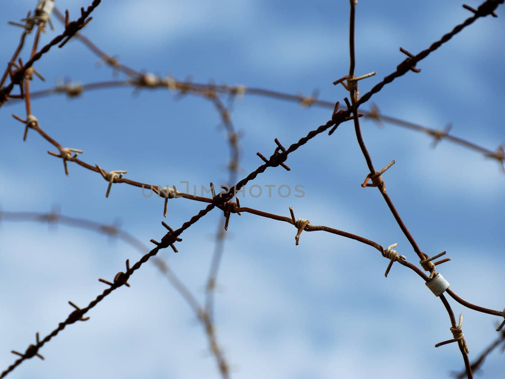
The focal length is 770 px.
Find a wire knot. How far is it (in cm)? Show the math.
Pixel: (353, 82)
Endpoints: (335, 85), (376, 73)
Size in pixels = sqrt((376 - 335)^2 + (85 - 73)^2) = 43 px
Real size ≈ 5.5 cm
Depth = focal length * real size / size in pixels = 770 * 5.5 / 43 = 98.5 cm
